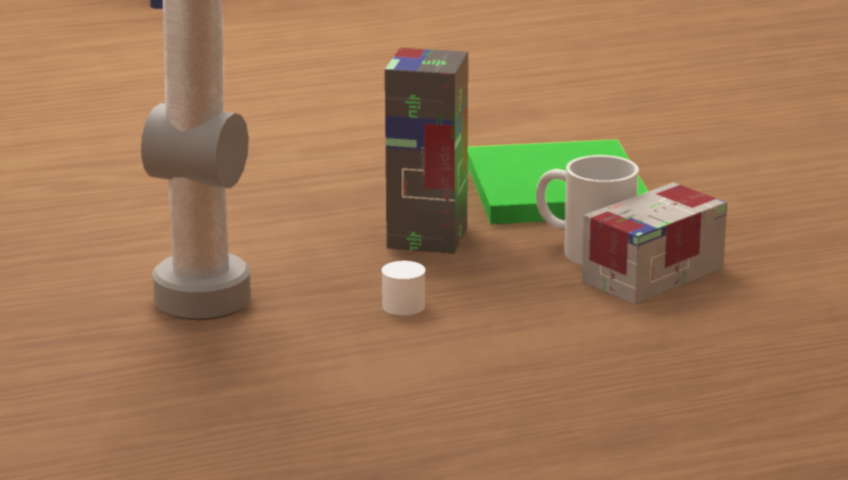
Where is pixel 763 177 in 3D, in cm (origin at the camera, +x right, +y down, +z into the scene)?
(37.1, -6.8, 237.8)

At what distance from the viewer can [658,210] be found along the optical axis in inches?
82.94

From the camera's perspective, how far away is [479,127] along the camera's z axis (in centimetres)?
252.6

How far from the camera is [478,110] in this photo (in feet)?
8.462

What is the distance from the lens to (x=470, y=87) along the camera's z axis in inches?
104.53

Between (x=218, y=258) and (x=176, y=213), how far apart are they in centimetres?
5.9

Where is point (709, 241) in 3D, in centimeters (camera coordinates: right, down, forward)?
(27.9, 0.1, 212.6)

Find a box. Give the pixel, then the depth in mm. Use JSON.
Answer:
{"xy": [426, 149], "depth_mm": 2151}

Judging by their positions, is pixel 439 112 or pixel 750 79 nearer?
pixel 439 112

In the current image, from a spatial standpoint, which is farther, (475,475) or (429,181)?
(429,181)

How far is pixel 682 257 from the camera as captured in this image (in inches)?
82.86

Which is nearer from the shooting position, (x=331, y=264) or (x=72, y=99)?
(x=331, y=264)

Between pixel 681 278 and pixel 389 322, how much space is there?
0.963 feet

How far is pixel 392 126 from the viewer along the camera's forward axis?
84.61 inches

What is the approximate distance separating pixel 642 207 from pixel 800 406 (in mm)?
310

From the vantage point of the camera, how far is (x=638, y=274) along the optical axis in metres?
2.067

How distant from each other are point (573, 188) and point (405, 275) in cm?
20.7

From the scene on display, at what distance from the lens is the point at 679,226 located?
208.7 cm
